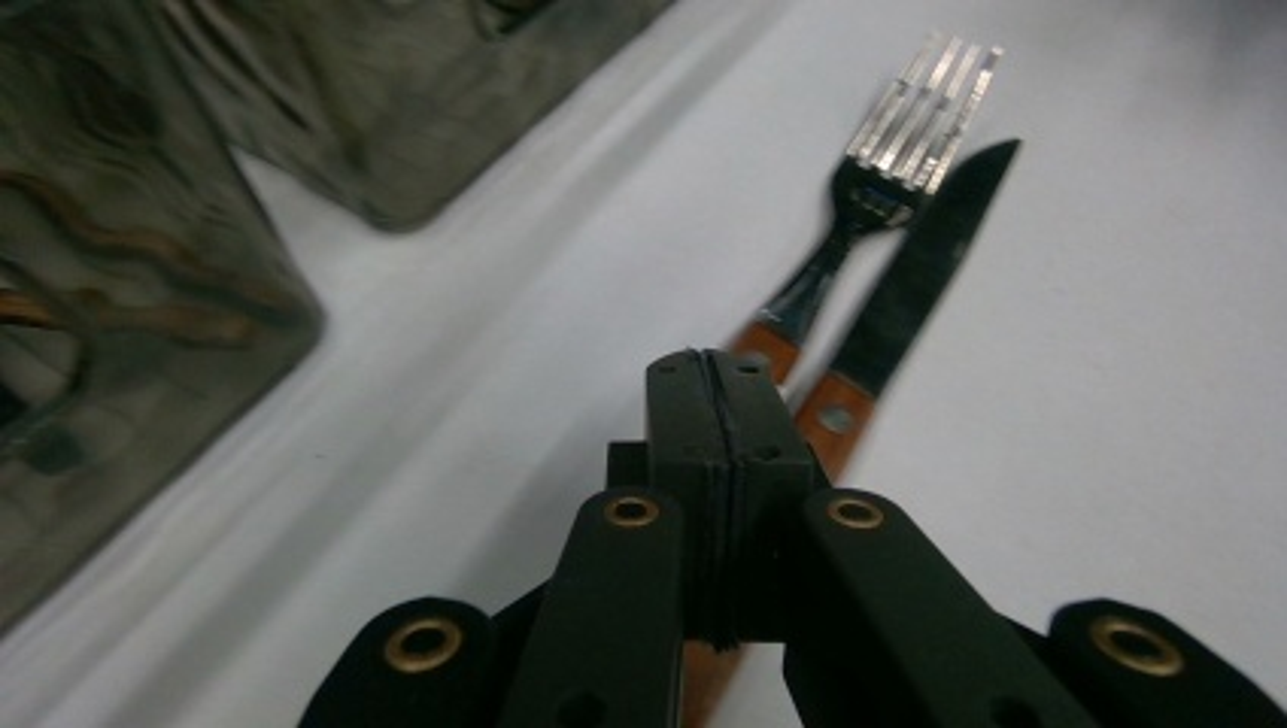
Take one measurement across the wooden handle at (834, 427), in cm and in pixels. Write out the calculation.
Real size ≈ 1.2 cm
Opposite edges: (802, 409), (858, 440)
Size in the image = √((858 − 802)² + (440 − 409)²) = 64 px
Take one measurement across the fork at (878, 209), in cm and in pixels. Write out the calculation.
Real size ≈ 2.1 cm
Opposite edges: (833, 179), (903, 226)
Size in the image = √((903 − 833)² + (226 − 179)²) = 84 px
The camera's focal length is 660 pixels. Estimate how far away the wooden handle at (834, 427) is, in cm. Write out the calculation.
Depth = focal length × real size / size in the image = 660 × 1.2 / 64 = 12.4 cm
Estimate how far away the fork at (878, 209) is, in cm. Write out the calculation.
Depth = focal length × real size / size in the image = 660 × 2.1 / 84 = 16.5 cm
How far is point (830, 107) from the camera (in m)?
0.187
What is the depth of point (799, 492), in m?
0.074
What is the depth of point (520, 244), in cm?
15.5
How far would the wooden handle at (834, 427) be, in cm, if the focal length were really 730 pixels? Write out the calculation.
Depth = focal length × real size / size in the image = 730 × 1.2 / 64 = 13.7 cm
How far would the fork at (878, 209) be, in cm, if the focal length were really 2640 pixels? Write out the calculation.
Depth = focal length × real size / size in the image = 2640 × 2.1 / 84 = 66.0 cm
